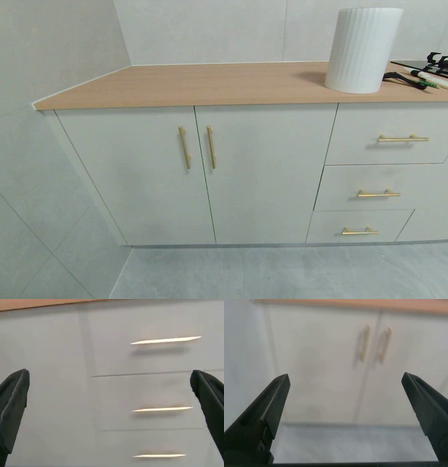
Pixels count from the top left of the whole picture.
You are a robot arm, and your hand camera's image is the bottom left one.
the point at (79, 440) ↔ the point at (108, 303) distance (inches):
20.9
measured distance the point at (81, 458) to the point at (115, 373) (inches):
17.6
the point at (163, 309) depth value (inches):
21.7
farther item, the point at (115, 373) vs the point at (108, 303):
point at (115, 373)
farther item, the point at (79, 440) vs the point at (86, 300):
point at (79, 440)
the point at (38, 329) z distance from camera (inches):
22.8
